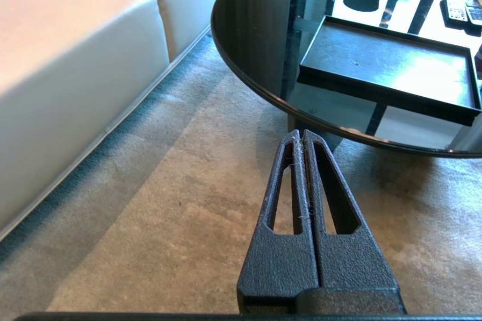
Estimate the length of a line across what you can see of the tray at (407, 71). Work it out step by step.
Real span ≈ 36.3 cm
Opposite edges: (309, 46), (477, 89)
Span in the image = √((477 − 309)² + (89 − 46)²) = 173 px
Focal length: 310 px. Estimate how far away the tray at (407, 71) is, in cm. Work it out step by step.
Depth = focal length × real span ÷ span in the image = 310 × 36.3 ÷ 173 = 65.0 cm
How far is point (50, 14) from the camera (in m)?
0.766
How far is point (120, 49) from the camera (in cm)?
85.0
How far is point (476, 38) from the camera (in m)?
0.780
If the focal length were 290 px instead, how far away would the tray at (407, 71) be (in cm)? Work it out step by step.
Depth = focal length × real span ÷ span in the image = 290 × 36.3 ÷ 173 = 60.8 cm
